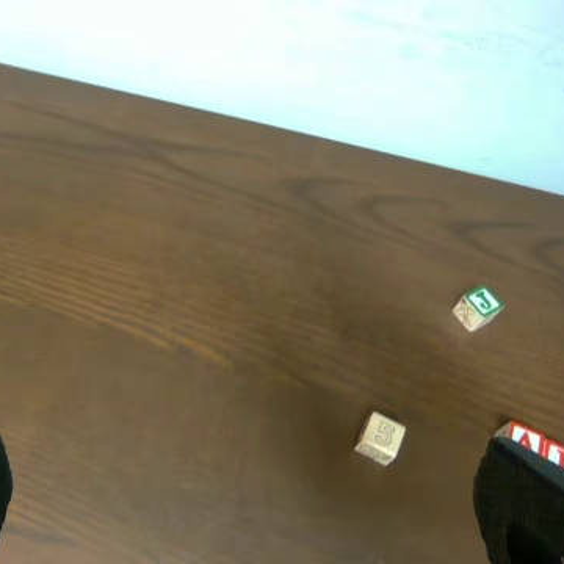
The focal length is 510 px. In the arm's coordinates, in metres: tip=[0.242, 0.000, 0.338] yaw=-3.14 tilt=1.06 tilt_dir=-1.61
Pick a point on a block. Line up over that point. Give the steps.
Block: pixel (383, 431)
Spot straight below the gripper: below the picture
Offset right in the picture ~ 0.144 m
Offset up in the picture ~ 0.114 m
Picture right, in the arm's axes = (cos(yaw), sin(yaw)) = (cos(-3.14), sin(-3.14)) = (-1.000, -0.002)
Picture up, in the arm's axes = (-sin(yaw), cos(yaw)) = (0.002, -1.000)
Move = offset right * picture right + offset up * picture up = 0.144 * (-1.000, -0.002) + 0.114 * (0.002, -1.000) = (-0.144, -0.114) m
Goal = tip + move = (0.242, 0.000) + (-0.144, -0.114) = (0.098, -0.114) m
Distance to move = sqrt((-0.144)**2 + (-0.114)**2) = 0.184 m
Lined up before moving (within 0.02 m)? 0.184 >= 0.02, so no
